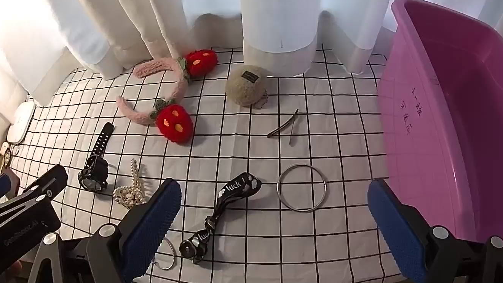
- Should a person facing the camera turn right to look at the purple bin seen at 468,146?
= no
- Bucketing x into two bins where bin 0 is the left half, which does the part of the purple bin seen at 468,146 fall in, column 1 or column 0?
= column 1
